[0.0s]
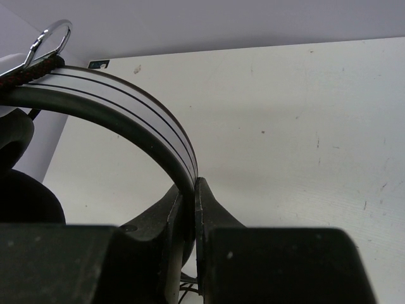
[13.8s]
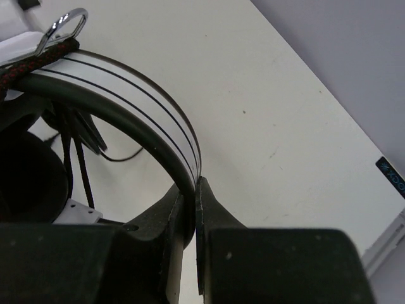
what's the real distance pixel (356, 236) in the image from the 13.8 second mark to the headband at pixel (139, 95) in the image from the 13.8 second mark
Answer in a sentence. The direct distance between pixel (356, 236) in the image from the 13.8 second mark and the headband at pixel (139, 95) in the image from the 13.8 second mark works out to 0.572 m.
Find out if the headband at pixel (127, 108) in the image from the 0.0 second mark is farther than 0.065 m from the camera yep
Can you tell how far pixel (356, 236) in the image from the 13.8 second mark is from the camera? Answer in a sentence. The z-distance from the camera to pixel (356, 236) in the image from the 13.8 second mark is 0.515 m.
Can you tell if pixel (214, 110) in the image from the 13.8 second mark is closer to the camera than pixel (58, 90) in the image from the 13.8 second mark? nope
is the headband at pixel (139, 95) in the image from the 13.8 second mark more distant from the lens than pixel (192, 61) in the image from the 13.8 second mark nope
